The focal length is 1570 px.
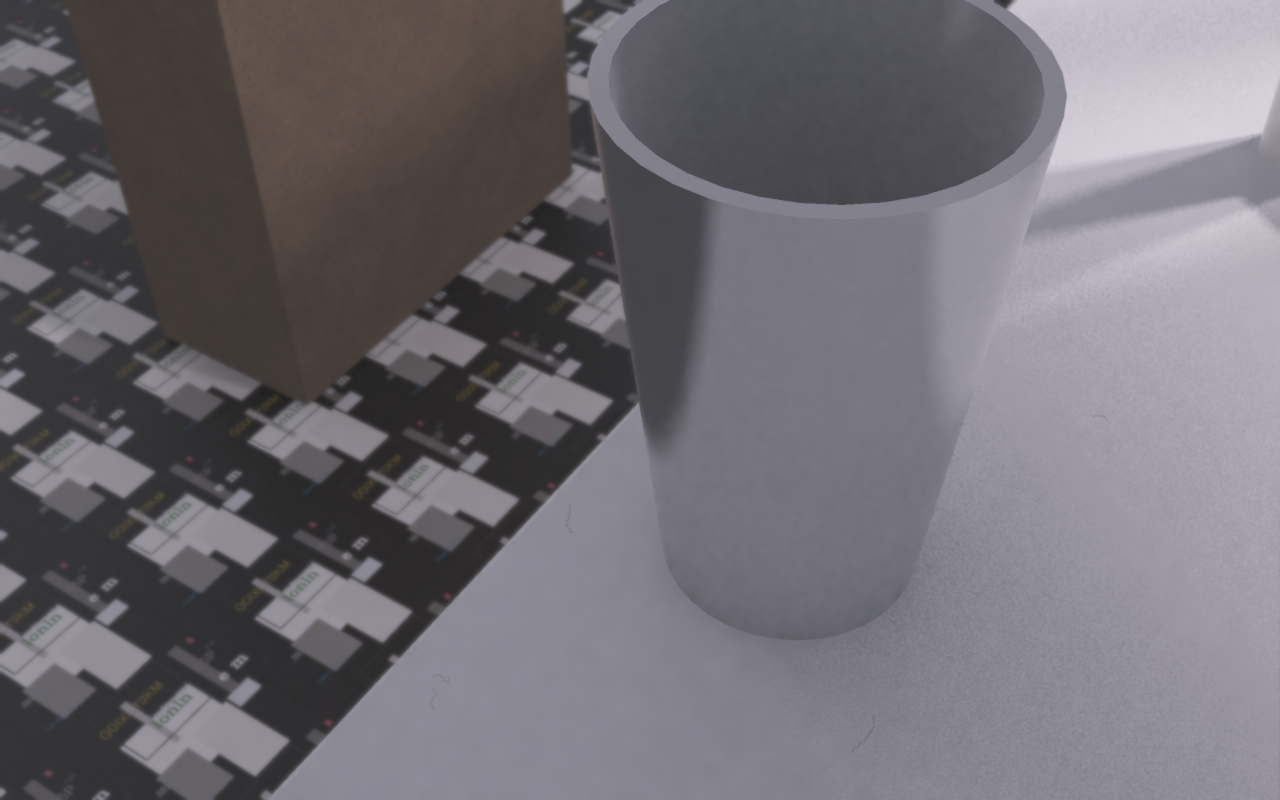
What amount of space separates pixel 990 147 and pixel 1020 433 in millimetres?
84

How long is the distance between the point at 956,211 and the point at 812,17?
61 millimetres

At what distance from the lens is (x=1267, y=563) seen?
28.2 cm

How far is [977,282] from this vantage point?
21.5 cm

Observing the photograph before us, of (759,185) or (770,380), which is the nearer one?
(770,380)

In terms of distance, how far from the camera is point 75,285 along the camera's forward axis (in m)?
1.824

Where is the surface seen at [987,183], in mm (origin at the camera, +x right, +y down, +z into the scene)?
(44, -28, 201)

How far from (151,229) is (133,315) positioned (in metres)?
0.188

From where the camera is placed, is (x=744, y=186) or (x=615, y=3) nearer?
(x=744, y=186)

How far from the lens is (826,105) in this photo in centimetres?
25.6

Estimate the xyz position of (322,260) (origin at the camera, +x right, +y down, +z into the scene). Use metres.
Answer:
(-0.322, -0.142, 1.594)

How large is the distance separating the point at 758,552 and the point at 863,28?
8.5 centimetres

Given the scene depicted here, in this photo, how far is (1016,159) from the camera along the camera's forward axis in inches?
8.06

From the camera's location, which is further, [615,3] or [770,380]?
[615,3]

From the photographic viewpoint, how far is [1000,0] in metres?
2.261

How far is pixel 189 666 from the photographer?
4.678 ft

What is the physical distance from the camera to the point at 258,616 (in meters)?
1.466
